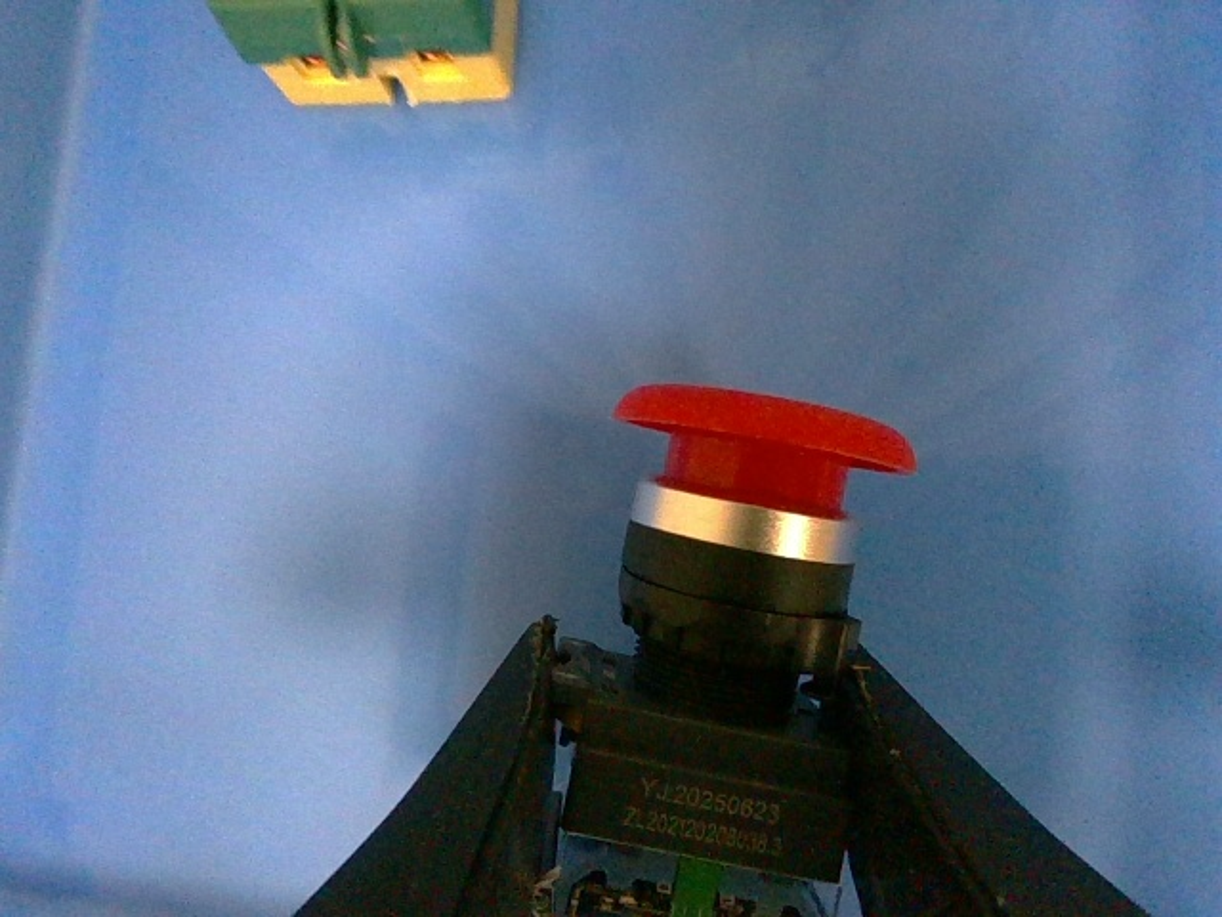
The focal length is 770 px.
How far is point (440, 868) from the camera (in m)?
0.06
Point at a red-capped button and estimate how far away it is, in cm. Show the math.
Position in the image: (766, 449)
Opposite edges: (753, 502), (773, 395)
Apparent span = √((773 - 753)² + (502 - 395)²) = 109 px
Physical span ≈ 1.2 cm
Depth = focal length × physical span / apparent span = 770 × 1.2 / 109 = 8.5 cm
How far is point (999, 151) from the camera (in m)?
0.13
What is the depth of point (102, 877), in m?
0.13
